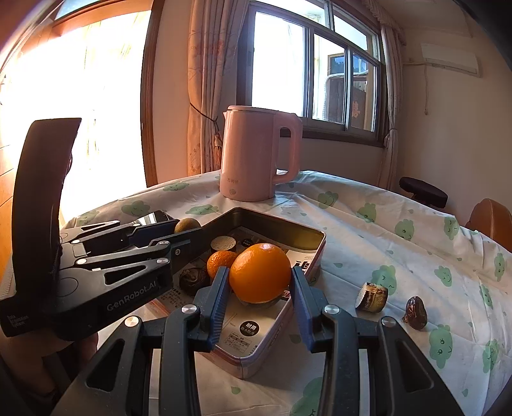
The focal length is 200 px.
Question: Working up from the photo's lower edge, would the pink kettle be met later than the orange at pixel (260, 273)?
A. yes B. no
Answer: A

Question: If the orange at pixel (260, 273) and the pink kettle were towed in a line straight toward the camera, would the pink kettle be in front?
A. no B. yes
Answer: A

